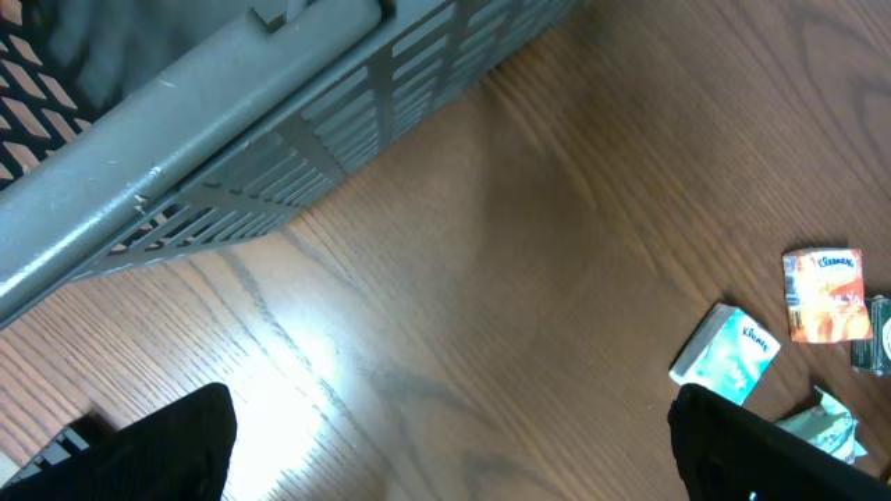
In this shot, the vertical image direction of the small Kleenex pack with respect to the snack bag at (824, 270) is down.
In image terms, the vertical direction the small Kleenex pack must move to reach the packet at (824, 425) is down.
Centring the packet horizontally in the photo means moving it to the left.
